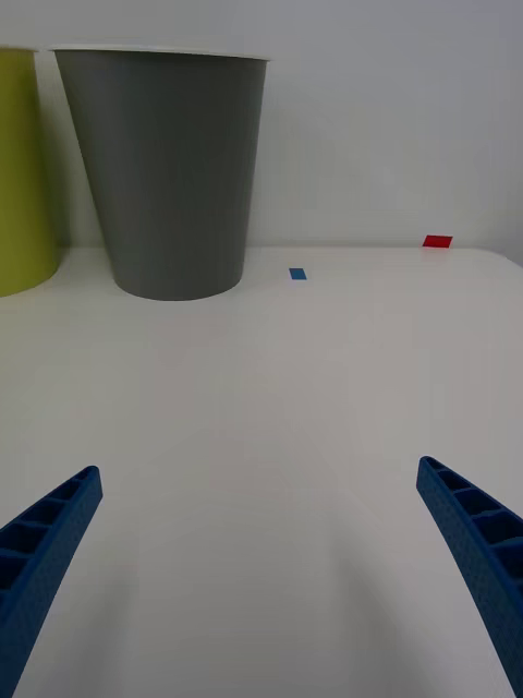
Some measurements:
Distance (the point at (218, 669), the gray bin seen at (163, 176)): 0.37 m
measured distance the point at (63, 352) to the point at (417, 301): 0.38 m
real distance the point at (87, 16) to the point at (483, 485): 0.60 m
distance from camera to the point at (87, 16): 0.47 m
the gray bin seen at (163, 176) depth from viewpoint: 0.39 m
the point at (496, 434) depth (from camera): 0.31 m
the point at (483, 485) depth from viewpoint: 0.27 m
